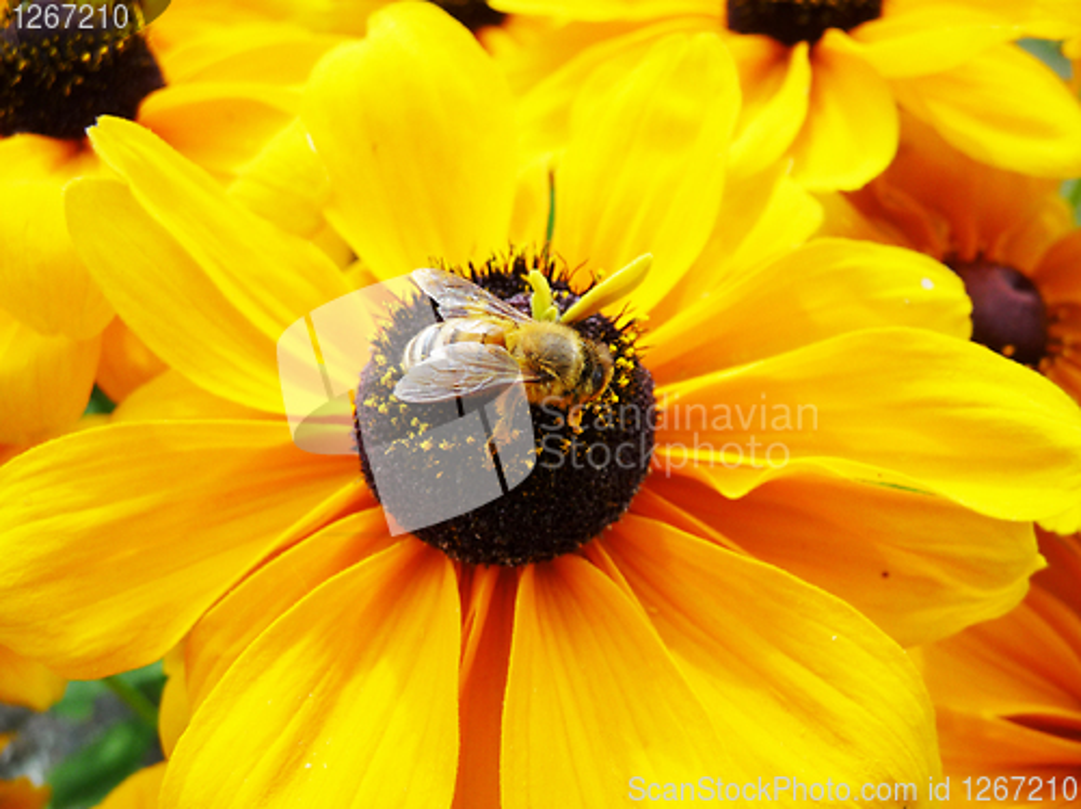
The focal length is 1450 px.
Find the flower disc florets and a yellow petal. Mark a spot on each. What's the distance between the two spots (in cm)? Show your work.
Flower disc florets: pixel (558, 446), depth ~ 9.3 cm
Yellow petal: pixel (872, 548), depth ~ 10.2 cm
Gap in the image plane ~ 2.3 cm
Depth gap = 10.2 - 9.3 = 0.9 cm
Distance = sqrt(gap in the image plane**2 + depth gap**2) = sqrt(2.3**2 + 0.9**2) = 2.5 cm
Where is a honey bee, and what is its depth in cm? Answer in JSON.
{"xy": [498, 351], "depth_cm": 9.2}
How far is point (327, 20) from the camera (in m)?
0.133
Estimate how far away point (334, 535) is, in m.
0.101
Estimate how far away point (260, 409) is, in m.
0.104
